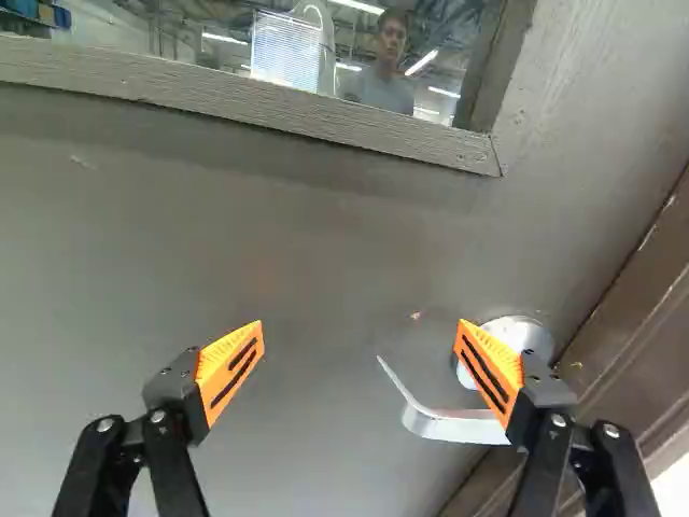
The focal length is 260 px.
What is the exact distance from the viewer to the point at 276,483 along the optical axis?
0.306m

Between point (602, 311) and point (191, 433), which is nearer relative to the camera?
point (191, 433)

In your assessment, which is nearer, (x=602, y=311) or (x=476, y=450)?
(x=602, y=311)

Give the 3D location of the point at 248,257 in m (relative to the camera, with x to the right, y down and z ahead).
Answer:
(-0.073, -0.007, 0.177)

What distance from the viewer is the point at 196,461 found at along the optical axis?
10.82 inches

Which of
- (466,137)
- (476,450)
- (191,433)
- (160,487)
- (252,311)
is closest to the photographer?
(160,487)

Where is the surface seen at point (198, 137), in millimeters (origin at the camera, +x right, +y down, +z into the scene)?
(-88, -74, 144)

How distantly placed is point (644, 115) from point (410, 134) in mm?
156

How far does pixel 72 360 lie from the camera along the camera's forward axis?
206 mm

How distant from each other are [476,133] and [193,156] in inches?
6.48

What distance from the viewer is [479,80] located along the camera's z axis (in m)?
0.158

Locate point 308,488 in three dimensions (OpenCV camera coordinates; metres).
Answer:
(-0.057, 0.275, 0.317)

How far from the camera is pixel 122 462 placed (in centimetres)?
10.1

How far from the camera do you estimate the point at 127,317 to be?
0.191m

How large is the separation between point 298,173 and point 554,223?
0.182m

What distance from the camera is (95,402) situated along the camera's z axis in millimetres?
229

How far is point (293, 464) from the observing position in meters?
0.292

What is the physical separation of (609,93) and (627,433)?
18.6 centimetres

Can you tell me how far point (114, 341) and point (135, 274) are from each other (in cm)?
7.0

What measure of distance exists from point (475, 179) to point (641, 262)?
0.153m

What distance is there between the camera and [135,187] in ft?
0.502

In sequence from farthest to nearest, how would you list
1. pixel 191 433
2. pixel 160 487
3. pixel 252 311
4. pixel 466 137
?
1. pixel 252 311
2. pixel 466 137
3. pixel 191 433
4. pixel 160 487

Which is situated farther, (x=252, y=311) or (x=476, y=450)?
(x=476, y=450)
